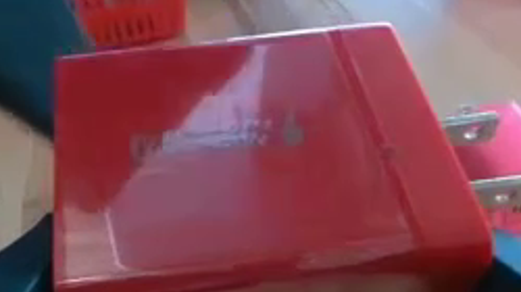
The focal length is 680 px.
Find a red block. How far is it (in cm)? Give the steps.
Location: (271, 226)
Opposite edges: (55, 221), (463, 175)
Apparent size = √((463 - 55)² + (221 - 175)²) = 411 px
Physical size ≈ 5.4 cm
Depth = focal length · physical size / apparent size = 680 · 5.4 / 411 = 8.9 cm
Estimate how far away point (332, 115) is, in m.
0.098
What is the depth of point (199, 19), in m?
0.449
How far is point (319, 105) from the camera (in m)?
0.100
